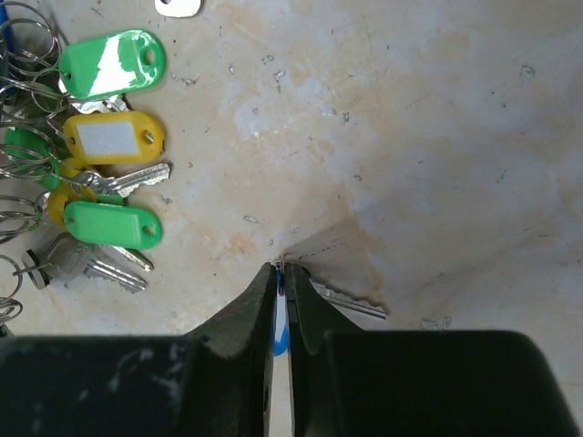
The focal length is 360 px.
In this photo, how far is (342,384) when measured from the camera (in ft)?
0.124

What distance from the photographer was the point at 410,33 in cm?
11.0

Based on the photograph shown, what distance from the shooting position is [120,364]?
0.032 meters

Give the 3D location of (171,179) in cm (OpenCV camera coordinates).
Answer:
(-5.3, -1.9, 15.9)

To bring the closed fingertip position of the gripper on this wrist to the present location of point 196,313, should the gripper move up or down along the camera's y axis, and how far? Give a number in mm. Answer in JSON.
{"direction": "down", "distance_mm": 28}

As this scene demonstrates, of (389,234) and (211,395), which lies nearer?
(211,395)

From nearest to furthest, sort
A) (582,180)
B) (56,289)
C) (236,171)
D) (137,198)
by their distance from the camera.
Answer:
(582,180)
(236,171)
(137,198)
(56,289)

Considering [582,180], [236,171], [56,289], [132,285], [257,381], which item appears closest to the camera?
[257,381]

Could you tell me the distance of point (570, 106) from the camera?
0.341ft

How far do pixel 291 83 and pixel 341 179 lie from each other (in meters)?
0.039

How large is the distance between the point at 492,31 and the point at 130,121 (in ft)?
0.442

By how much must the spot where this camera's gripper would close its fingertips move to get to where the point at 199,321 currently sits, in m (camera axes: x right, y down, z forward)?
(-0.044, 0.032, 0.037)

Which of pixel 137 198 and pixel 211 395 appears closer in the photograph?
pixel 211 395

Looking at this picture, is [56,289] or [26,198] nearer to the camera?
[26,198]

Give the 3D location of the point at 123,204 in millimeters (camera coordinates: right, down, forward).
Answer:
(-81, -8, 171)

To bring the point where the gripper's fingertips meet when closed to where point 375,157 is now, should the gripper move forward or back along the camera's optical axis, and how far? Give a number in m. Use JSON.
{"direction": "back", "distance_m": 0.022}

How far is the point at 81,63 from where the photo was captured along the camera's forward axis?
0.145m

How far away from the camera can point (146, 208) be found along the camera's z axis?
170 millimetres

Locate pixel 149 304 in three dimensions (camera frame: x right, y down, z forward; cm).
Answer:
(-7.7, 4.5, 19.4)

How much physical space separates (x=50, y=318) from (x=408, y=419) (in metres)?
0.264

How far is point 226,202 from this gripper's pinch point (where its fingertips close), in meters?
0.038

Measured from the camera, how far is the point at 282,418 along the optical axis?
0.629 feet

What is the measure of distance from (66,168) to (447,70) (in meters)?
0.166

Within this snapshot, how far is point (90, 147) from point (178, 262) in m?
0.066

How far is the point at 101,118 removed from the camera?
15.2 centimetres

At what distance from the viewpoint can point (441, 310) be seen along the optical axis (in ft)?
0.460

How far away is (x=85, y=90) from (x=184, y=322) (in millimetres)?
120
